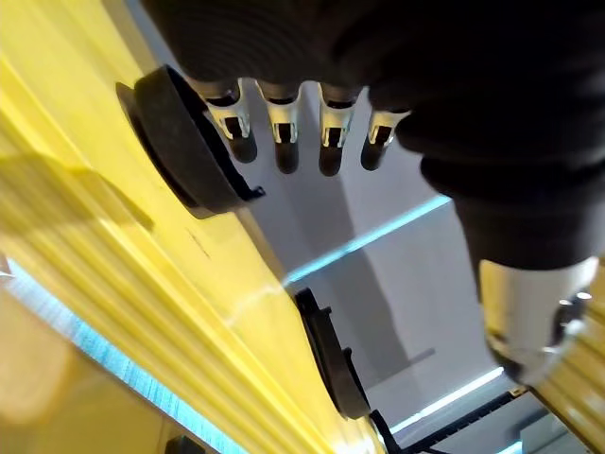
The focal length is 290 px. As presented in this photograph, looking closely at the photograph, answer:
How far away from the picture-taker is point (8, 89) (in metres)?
0.134

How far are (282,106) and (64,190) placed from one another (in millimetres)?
124

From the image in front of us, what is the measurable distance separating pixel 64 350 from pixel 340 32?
7.42 inches

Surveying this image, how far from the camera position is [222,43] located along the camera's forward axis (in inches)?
2.71

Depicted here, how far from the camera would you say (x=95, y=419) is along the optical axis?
0.491 feet

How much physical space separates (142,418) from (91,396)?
36 millimetres

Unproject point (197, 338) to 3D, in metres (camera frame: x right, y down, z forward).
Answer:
(-0.075, 0.063, 0.198)

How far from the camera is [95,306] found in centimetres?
14.5

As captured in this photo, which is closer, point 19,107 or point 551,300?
point 551,300

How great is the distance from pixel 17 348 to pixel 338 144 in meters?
0.206

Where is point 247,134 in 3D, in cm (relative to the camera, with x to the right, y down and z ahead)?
(-3.6, -6.4, 17.5)

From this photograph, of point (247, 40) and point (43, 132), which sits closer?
point (247, 40)

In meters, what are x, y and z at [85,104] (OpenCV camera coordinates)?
(-0.150, -0.094, 0.199)

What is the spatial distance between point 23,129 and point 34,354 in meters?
0.105

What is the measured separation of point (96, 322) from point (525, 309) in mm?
180

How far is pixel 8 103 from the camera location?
0.134 metres

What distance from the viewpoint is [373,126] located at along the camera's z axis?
0.188m

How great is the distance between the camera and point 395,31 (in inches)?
2.92

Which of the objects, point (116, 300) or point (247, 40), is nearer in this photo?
point (247, 40)

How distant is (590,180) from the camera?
8.1 centimetres

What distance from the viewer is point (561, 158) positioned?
7.8 cm
